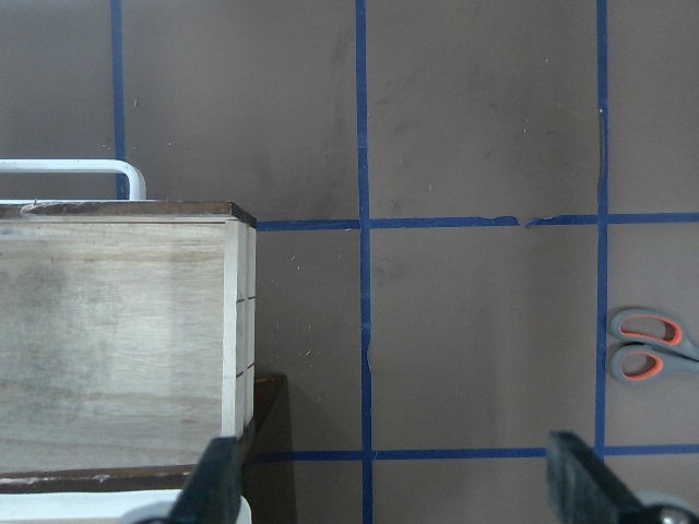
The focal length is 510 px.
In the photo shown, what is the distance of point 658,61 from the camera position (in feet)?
1.627

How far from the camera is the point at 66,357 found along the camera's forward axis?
0.395 metres

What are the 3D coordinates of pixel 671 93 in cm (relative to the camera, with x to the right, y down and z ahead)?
(31.6, -16.8, 49.8)

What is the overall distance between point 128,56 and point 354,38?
8.86 inches

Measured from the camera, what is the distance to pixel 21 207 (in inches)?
13.23

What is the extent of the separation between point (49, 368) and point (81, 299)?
5.9cm

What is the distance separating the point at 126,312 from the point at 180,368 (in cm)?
6.1

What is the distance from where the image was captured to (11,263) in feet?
1.301

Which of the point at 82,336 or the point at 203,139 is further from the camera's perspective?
the point at 203,139

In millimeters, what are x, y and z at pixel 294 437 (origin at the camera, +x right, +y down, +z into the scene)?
(-58, 179, 522)

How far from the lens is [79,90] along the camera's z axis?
19.88 inches

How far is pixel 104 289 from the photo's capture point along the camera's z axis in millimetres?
396

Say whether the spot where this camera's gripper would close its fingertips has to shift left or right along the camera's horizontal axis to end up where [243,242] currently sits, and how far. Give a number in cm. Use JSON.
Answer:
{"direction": "left", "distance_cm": 9.0}

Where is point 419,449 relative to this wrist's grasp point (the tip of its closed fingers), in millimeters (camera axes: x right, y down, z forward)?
(59, 133, 361)

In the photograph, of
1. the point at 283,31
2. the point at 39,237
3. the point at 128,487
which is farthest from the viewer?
the point at 283,31

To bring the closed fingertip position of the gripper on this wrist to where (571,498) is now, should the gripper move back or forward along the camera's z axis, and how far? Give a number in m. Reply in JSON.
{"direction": "back", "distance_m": 0.032}

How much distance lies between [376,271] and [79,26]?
1.256 feet

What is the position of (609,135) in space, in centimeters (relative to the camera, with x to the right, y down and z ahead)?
(25.6, -12.6, 50.1)

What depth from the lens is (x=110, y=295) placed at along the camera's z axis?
0.396 metres

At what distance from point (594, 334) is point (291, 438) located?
32.6 centimetres

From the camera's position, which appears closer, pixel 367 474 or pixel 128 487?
pixel 128 487

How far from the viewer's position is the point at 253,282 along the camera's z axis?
407 millimetres

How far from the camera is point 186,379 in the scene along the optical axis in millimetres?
394

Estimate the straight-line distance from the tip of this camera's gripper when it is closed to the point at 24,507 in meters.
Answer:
0.261

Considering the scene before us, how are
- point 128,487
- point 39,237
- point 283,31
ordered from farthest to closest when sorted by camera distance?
point 283,31
point 39,237
point 128,487

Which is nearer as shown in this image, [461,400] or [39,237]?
[39,237]

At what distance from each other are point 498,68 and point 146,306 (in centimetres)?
39.2
